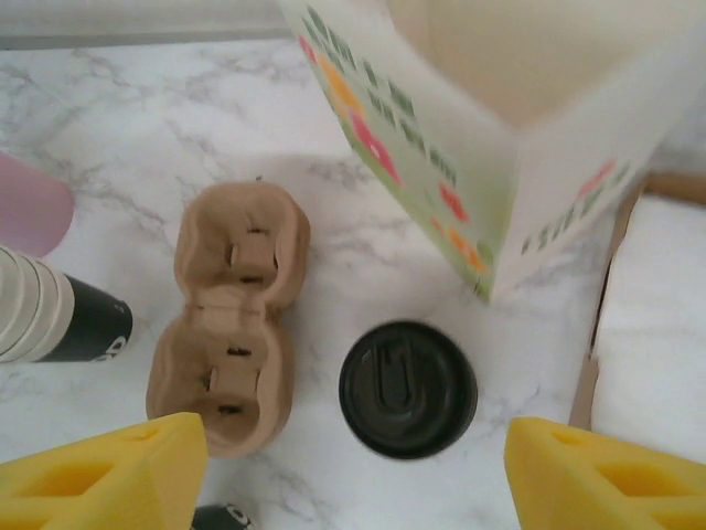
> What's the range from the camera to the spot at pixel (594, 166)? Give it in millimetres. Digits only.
198
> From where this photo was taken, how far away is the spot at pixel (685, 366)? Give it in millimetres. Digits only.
297
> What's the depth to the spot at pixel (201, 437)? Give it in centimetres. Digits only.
9.2
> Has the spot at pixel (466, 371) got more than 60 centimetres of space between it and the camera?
No
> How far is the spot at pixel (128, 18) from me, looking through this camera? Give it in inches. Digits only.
21.9
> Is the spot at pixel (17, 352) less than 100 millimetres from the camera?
No
